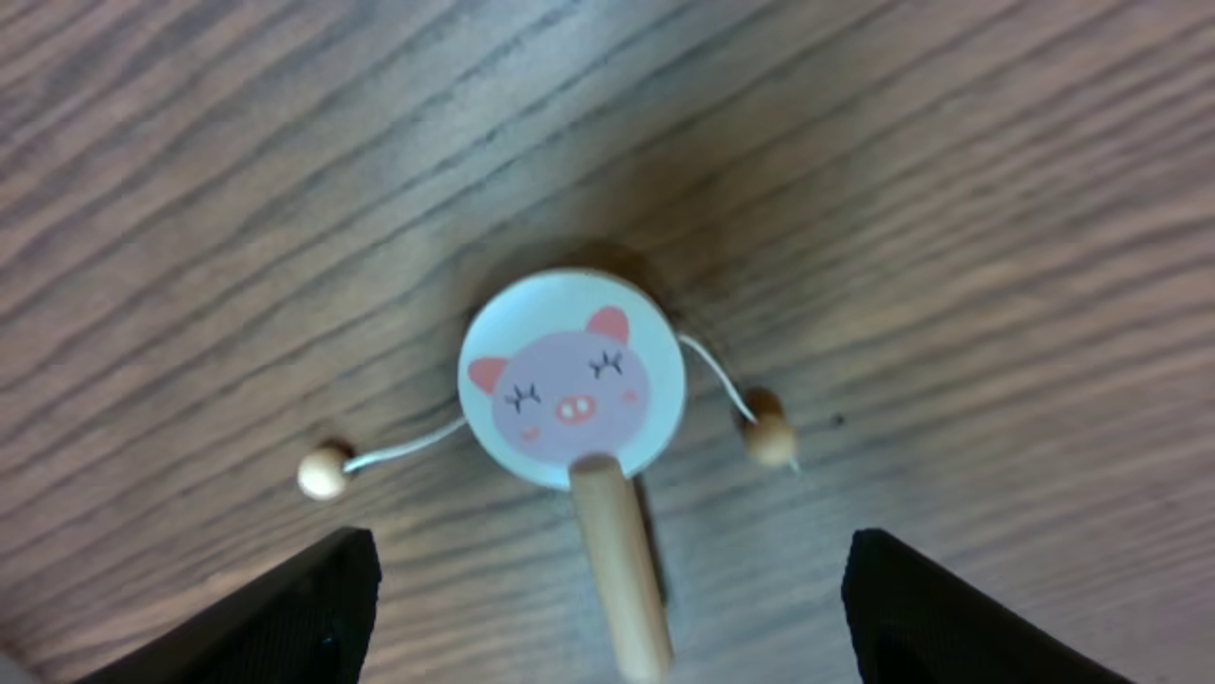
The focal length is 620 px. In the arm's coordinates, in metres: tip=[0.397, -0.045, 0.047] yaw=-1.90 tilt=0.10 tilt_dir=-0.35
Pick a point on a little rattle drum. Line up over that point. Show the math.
Little rattle drum: pixel (572, 382)
Where the gripper would land: (602, 430)
Error right in the image ~ -0.006 m
Error up in the image ~ 0.011 m
Image right, in the arm's axes = (cos(yaw), sin(yaw)) = (cos(-1.90), sin(-1.90)) = (-0.323, -0.946)
Image up, in the arm's axes = (-sin(yaw), cos(yaw)) = (0.946, -0.323)
Move = error right * image right + error up * image up = -0.006 * (-0.323, -0.946) + 0.011 * (0.946, -0.323) = (0.012, 0.002) m
Goal = tip + move = (0.397, -0.045) + (0.012, 0.002) = (0.409, -0.043) m
Length of the move = sqrt(0.012**2 + 0.002**2) = 0.012 m
Lined up to begin with (within 0.02 m)? 0.012 < 0.02, so yes
